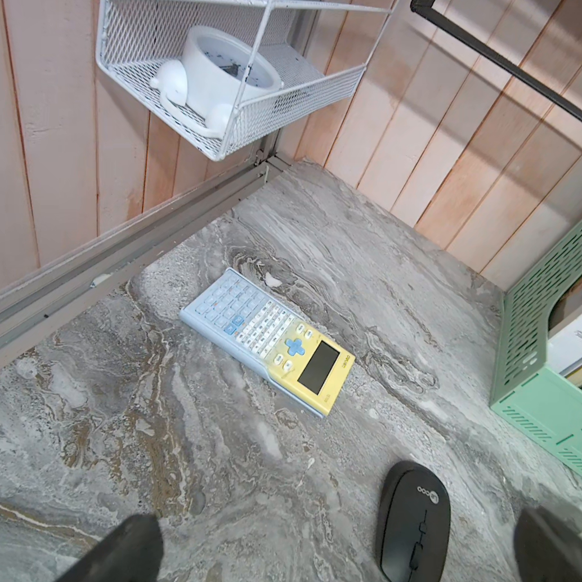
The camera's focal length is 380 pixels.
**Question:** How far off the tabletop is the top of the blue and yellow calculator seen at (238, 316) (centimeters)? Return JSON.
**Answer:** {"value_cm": 1.8}

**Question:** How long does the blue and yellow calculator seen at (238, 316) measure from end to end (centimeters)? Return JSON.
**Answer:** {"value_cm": 15.8}

